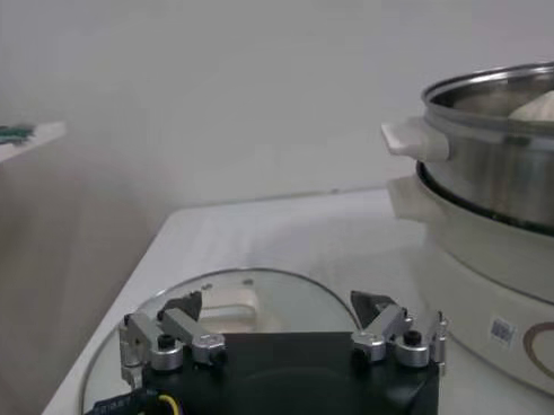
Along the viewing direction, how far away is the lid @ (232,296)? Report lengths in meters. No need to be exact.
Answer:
0.35 meters
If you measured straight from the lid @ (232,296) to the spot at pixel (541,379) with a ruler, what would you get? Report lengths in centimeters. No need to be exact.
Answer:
26 centimeters
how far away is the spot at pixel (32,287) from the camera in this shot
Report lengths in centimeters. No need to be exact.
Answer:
83 centimeters
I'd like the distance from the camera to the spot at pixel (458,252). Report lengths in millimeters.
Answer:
324 millimeters
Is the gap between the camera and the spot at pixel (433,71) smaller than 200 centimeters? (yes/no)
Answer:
yes
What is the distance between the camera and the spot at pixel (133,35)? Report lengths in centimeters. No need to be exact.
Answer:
61 centimeters
